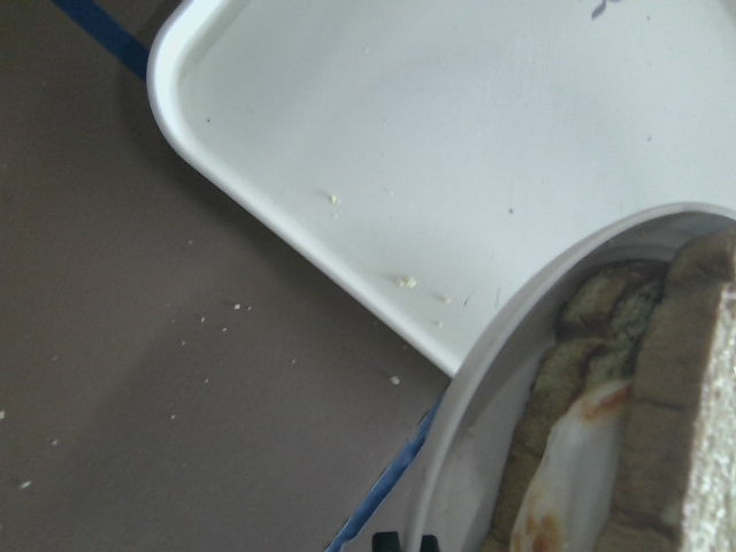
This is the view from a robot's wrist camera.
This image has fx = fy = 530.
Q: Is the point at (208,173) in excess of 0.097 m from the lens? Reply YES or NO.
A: YES
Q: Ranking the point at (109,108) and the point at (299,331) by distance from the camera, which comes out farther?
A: the point at (299,331)
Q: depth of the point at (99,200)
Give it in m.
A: approximately 0.189 m
